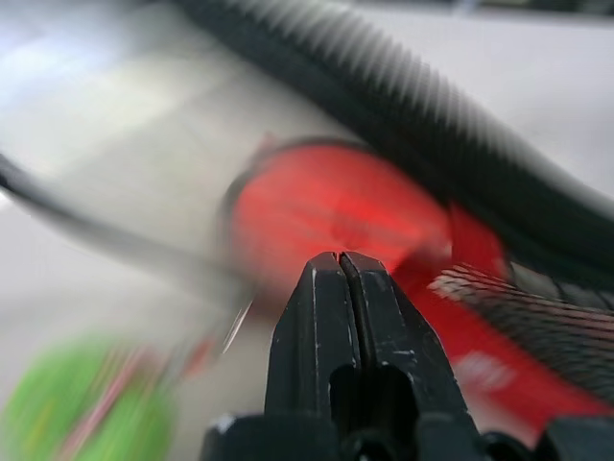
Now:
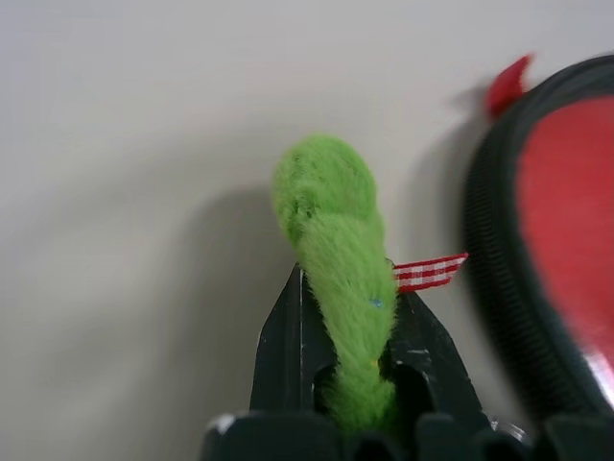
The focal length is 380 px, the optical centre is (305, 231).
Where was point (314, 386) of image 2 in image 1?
on the gripper
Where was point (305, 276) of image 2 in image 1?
on the gripper
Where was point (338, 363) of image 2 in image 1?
moved
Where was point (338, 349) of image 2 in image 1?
moved
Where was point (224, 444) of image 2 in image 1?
on the gripper
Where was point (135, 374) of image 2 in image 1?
out of view
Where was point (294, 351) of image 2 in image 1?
on the gripper
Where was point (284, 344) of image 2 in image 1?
on the gripper
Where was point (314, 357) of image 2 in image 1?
on the gripper
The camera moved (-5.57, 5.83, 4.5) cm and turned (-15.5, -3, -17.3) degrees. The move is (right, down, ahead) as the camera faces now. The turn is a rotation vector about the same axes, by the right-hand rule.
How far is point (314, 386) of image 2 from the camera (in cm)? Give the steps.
Same point in image 1: it moves with the camera, so can't triangulate
Estimated depth ~ 5.8 cm
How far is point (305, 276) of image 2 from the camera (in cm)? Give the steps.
Same point in image 1: it moves with the camera, so can't triangulate
Estimated depth ~ 7.5 cm
